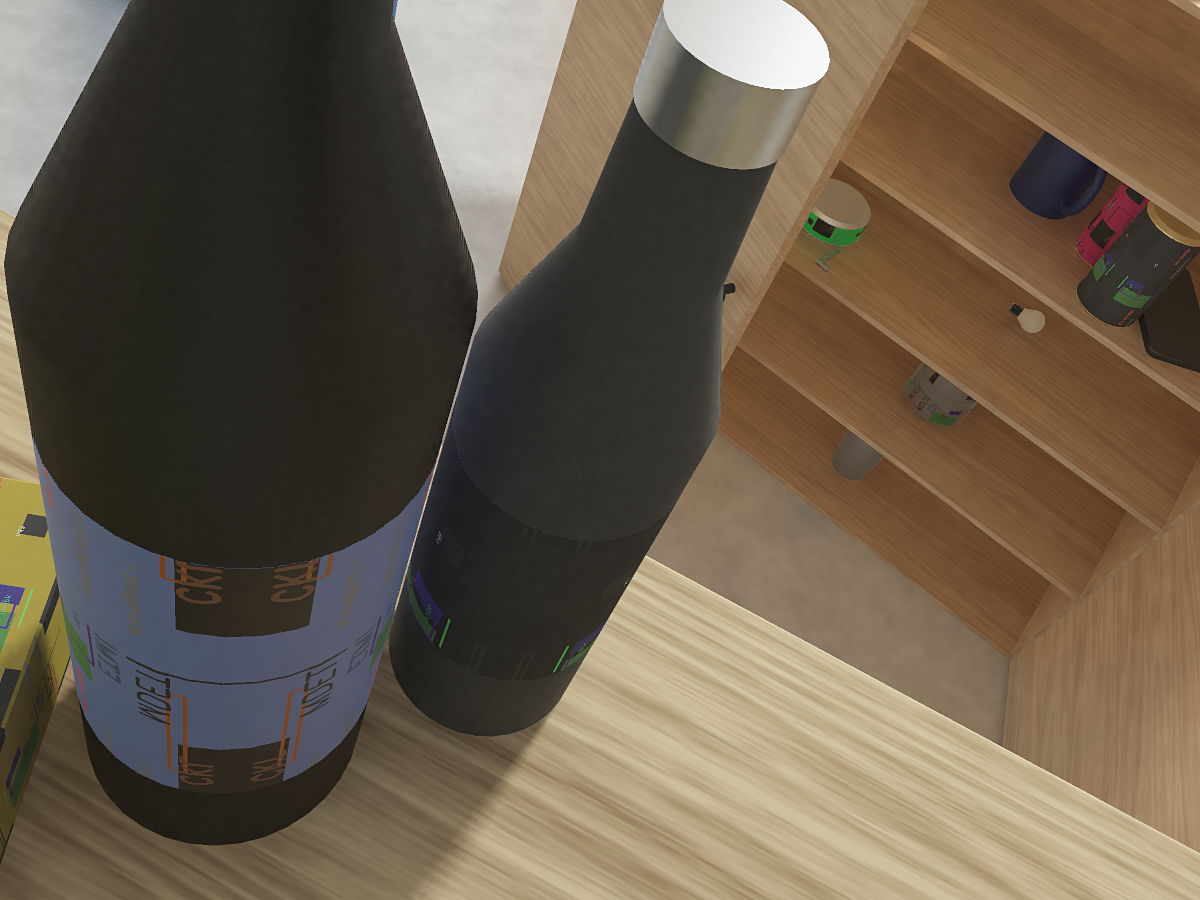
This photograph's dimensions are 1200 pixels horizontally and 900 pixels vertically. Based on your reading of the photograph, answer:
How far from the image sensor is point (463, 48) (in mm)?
1902

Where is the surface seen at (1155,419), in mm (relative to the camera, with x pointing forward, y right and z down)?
(1334, 640, -35)

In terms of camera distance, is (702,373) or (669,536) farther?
(669,536)

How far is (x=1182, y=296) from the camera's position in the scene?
1.213 m

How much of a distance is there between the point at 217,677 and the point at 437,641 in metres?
0.094

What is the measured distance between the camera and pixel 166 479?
0.181 metres

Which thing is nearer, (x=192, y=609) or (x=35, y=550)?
(x=192, y=609)

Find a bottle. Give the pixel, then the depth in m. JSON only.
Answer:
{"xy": [599, 377], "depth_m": 0.235}

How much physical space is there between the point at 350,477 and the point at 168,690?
0.273 feet

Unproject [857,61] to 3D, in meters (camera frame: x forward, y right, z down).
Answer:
(0.945, 0.210, -0.317)

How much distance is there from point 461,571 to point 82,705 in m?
0.098

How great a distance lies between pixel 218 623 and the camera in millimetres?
216

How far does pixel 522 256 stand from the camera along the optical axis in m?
1.543

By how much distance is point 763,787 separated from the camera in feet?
1.218

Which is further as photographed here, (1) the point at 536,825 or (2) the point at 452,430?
(1) the point at 536,825

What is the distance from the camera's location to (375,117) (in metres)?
0.159

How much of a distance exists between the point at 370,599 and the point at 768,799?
0.184m

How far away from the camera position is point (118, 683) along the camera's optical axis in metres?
0.247
